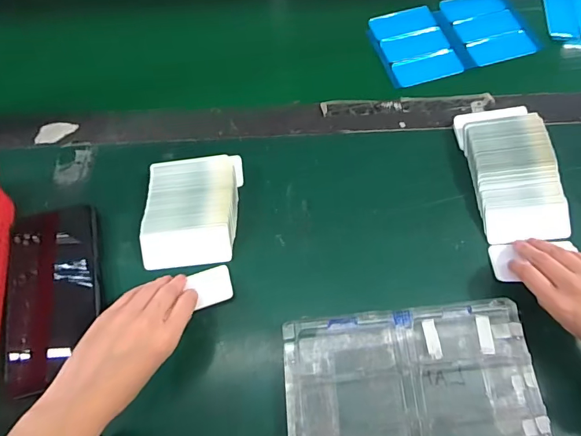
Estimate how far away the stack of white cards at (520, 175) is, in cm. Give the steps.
Edge pixels: (497, 110), (535, 238)
True size ≈ 13.9 cm
Size in pixels = sqrt((535 - 497)^2 + (238 - 110)^2) = 134 px
Focal length ≈ 410 px
Distance from the camera = focal length * true size / size in pixels = 410 * 13.9 / 134 = 42.5 cm
